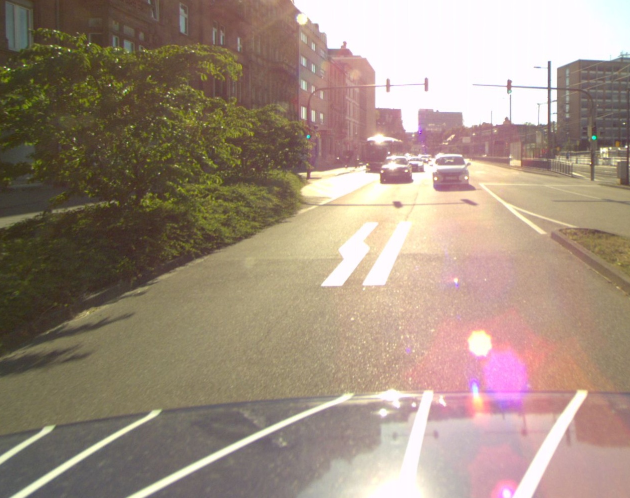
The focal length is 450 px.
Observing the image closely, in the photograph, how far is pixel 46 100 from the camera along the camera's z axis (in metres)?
7.75

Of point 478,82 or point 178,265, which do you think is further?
point 478,82

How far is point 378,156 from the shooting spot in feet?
139

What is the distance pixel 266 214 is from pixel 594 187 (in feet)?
45.1

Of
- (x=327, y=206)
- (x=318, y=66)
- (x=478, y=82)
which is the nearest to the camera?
(x=327, y=206)

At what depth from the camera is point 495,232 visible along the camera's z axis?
8304mm

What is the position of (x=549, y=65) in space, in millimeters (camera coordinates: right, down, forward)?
(18119, -13947, 30565)

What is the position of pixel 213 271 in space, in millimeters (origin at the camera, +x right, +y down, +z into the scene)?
(-1392, 279, 7495)

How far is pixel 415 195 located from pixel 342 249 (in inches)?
402

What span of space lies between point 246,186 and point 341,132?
5728 cm

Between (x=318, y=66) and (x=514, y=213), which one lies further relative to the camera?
(x=318, y=66)

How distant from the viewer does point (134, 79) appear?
7038mm

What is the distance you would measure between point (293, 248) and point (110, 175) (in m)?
3.06

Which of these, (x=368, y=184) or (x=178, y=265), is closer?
(x=178, y=265)

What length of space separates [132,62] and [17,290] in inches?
162

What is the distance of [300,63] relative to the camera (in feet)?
164

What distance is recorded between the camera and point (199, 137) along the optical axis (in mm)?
8414

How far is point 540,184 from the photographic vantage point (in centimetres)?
1810

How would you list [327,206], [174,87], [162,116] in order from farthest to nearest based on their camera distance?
[327,206], [174,87], [162,116]

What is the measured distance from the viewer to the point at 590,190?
51.0ft

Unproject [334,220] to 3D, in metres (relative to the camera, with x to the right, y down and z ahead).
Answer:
(0.58, -0.73, 11.93)

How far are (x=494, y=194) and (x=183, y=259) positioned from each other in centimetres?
1062

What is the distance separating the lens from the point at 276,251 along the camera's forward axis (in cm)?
849
